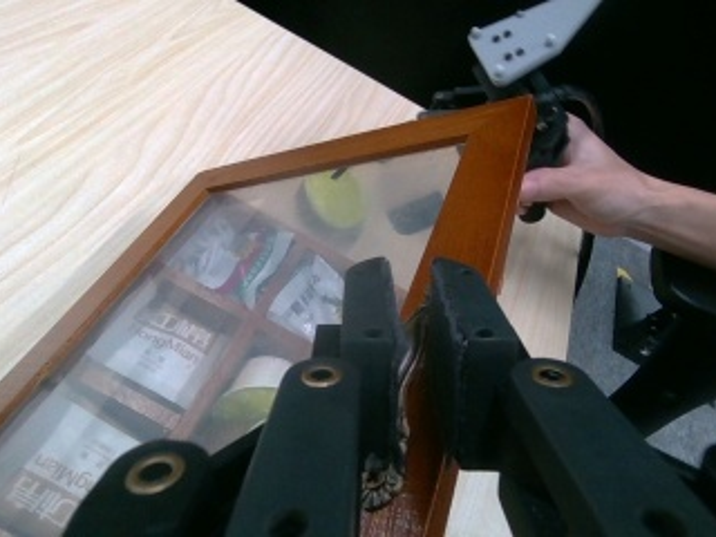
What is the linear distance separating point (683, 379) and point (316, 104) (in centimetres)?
44.3

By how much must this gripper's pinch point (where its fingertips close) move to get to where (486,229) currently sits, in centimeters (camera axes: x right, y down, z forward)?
(3.2, -2.0, 5.0)

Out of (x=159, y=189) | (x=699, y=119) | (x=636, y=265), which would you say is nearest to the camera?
(x=159, y=189)

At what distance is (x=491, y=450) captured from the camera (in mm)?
83

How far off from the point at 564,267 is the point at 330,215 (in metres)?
0.311

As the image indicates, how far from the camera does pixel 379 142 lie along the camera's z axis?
9.55 inches

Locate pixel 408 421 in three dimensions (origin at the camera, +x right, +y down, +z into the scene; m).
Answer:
(0.010, 0.032, 0.100)

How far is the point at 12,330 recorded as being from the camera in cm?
26.0

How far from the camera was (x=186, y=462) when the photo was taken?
60 mm

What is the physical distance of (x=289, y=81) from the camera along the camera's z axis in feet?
1.541

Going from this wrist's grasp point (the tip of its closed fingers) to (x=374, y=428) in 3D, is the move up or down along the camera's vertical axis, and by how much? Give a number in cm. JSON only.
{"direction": "down", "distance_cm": 2.1}

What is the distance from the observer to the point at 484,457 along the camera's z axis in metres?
0.083

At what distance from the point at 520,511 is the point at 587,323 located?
158.5cm

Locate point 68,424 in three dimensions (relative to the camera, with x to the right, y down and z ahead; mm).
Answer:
(-120, 64, 199)

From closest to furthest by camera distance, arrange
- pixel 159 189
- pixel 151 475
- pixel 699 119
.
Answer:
pixel 151 475 → pixel 159 189 → pixel 699 119

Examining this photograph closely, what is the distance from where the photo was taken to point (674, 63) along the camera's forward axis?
547 millimetres

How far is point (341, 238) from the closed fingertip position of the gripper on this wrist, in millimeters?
107

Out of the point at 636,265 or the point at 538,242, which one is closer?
the point at 538,242

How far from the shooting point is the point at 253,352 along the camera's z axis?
19.9 cm

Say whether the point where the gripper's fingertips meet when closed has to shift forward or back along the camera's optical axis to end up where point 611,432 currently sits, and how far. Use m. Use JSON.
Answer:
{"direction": "back", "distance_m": 0.052}

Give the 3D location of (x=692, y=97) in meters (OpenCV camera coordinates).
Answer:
(0.391, -0.200, 0.558)

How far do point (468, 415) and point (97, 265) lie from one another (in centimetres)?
28.2

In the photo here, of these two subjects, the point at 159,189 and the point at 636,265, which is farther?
the point at 636,265

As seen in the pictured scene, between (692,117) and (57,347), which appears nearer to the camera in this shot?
(57,347)

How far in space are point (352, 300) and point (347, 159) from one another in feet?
0.550

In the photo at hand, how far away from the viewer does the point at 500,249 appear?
0.493 feet
